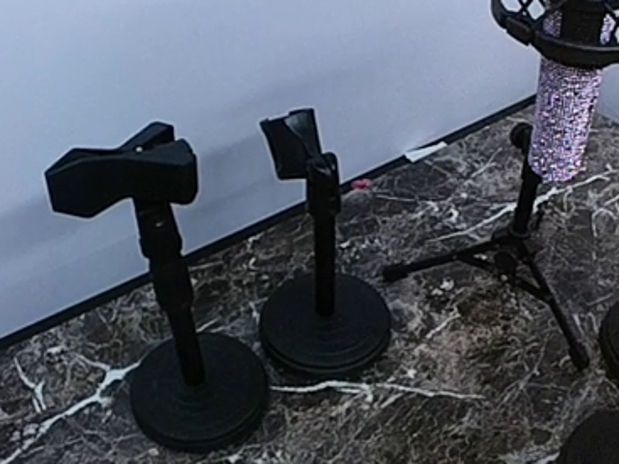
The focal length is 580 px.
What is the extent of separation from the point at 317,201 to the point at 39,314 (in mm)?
307

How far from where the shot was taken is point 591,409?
0.419 m

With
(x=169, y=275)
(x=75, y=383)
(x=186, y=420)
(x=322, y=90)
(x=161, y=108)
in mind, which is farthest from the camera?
(x=322, y=90)

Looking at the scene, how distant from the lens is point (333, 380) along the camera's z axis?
0.452 meters

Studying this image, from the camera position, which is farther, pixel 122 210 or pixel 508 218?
pixel 508 218

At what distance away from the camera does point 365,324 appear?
0.475m

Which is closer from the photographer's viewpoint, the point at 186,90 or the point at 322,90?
the point at 186,90

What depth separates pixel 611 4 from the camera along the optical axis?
261 millimetres

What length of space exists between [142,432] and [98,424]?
0.124 ft

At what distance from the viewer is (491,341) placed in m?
0.478

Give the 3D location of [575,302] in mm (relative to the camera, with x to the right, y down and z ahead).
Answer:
(253, 64, 507)

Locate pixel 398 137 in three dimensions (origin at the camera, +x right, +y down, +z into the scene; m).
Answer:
(0.111, -0.115, 0.704)

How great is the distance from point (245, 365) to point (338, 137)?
297mm

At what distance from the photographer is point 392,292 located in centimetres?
52.5

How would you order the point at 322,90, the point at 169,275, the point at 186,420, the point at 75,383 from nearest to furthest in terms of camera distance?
the point at 169,275, the point at 186,420, the point at 75,383, the point at 322,90

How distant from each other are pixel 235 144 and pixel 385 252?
180mm

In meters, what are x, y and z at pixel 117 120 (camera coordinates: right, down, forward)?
(-0.162, -0.096, 0.468)

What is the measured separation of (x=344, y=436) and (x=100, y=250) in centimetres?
28.5

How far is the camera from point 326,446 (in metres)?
0.407

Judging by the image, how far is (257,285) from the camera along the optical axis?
536 mm

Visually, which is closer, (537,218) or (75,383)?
(75,383)

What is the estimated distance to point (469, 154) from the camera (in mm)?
702

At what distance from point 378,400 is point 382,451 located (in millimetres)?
44
